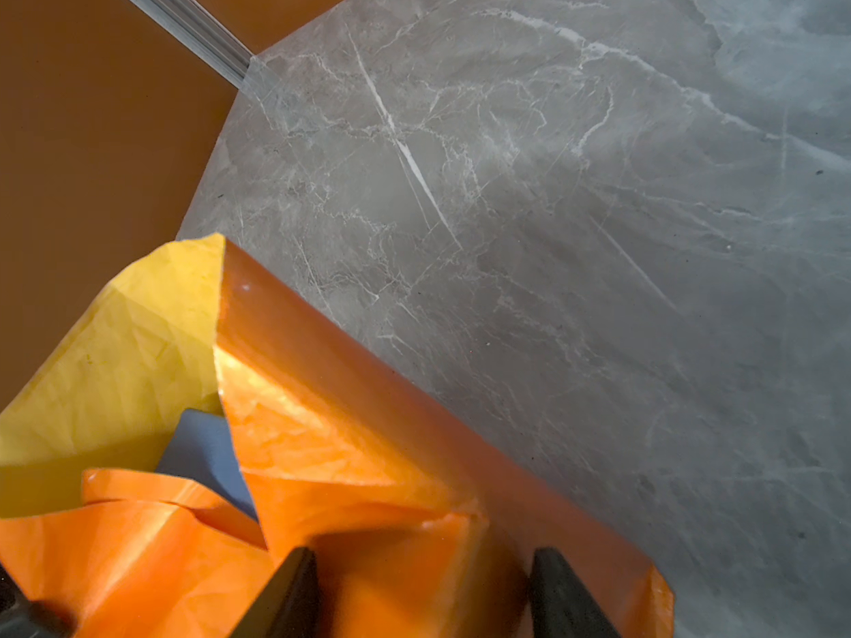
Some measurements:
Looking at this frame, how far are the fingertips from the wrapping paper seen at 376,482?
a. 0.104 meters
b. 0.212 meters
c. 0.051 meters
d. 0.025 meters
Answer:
d.
